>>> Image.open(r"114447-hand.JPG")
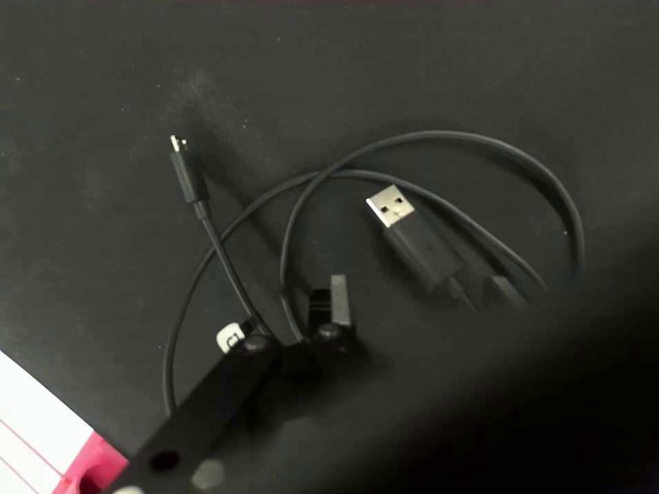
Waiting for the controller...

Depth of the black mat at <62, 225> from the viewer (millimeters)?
218
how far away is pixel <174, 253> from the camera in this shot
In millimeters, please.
212
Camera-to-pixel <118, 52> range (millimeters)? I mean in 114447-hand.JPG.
186
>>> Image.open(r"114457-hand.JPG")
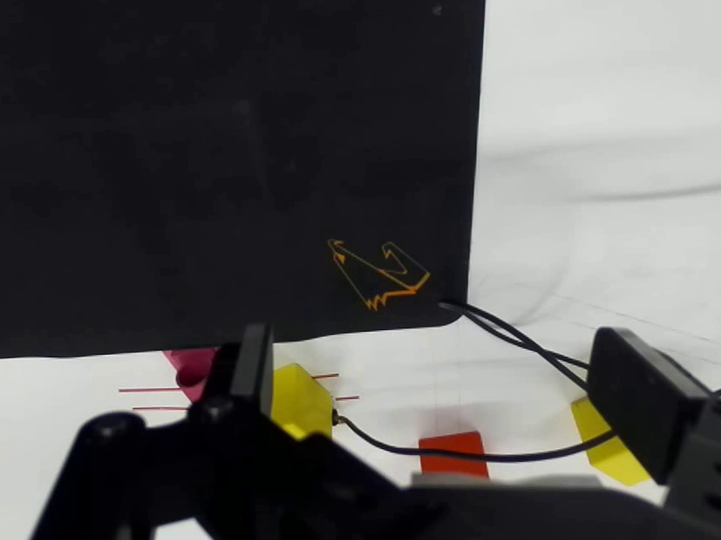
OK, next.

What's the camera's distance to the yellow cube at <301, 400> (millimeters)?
417
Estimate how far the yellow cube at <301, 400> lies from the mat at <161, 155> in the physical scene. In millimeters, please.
194
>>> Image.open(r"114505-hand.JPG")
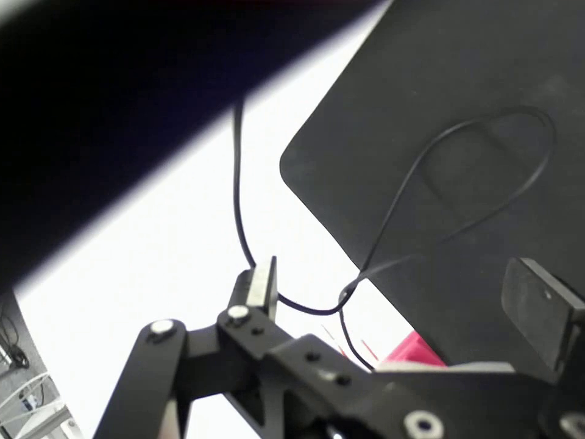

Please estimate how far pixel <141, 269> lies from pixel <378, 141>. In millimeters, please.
352
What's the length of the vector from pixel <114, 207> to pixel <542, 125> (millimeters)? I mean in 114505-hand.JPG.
438
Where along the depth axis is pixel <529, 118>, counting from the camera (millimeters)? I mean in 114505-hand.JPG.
236
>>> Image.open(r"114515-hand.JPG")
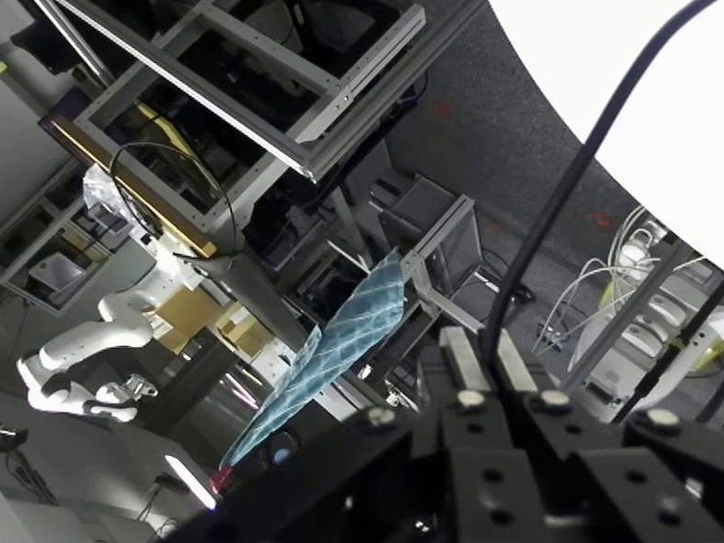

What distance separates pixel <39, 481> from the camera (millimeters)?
4652
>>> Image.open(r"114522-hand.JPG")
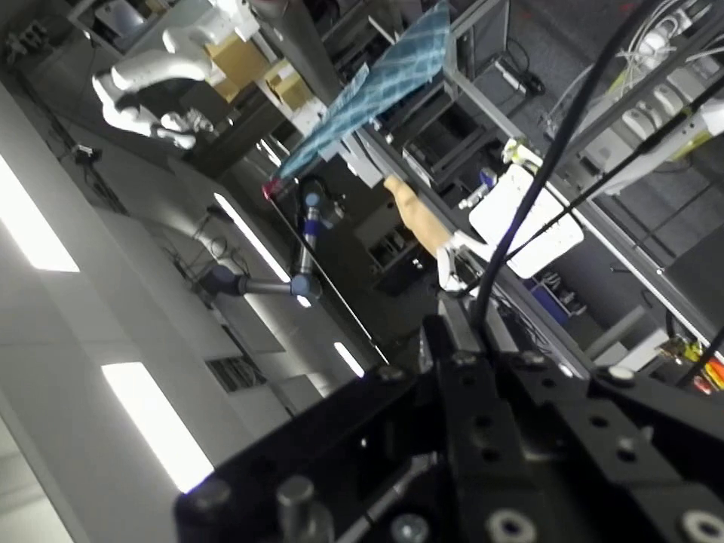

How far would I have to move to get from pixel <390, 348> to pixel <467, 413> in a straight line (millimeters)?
6117
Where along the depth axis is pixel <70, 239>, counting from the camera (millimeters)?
3659
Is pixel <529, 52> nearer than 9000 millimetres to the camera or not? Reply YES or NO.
YES
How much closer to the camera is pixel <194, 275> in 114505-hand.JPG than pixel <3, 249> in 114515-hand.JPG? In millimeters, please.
4507
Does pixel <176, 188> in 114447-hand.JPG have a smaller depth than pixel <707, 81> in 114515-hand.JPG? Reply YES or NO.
YES
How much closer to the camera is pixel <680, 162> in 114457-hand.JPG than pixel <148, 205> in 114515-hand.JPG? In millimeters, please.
2600
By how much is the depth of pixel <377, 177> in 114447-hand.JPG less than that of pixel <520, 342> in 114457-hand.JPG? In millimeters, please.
231
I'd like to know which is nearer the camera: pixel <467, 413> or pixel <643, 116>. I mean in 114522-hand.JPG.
pixel <467, 413>
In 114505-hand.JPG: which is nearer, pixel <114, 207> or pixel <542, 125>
pixel <542, 125>
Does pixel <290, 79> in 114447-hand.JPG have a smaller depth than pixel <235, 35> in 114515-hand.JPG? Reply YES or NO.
YES
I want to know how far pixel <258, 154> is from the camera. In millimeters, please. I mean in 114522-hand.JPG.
6384
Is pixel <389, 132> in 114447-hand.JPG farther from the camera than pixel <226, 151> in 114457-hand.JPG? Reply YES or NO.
NO
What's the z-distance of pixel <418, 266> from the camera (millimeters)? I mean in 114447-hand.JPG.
177
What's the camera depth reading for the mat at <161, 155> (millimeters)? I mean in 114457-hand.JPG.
305
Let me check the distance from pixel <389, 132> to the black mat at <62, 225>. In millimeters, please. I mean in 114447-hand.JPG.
146
